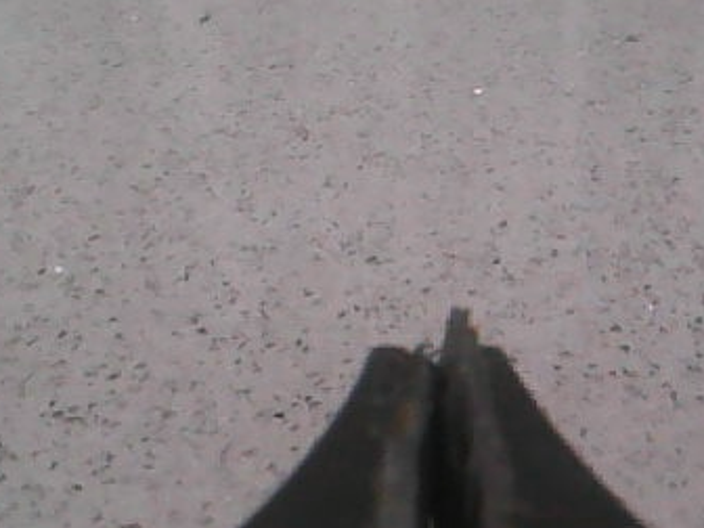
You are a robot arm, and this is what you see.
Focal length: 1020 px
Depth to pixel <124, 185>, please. Maybe 32 centimetres.
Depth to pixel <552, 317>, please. Maybe 25 centimetres.
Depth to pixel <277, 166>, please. Maybe 32 centimetres.
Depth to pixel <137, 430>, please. Maybe 22 centimetres.
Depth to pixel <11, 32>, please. Maybe 43 centimetres.
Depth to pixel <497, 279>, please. Maybe 26 centimetres.
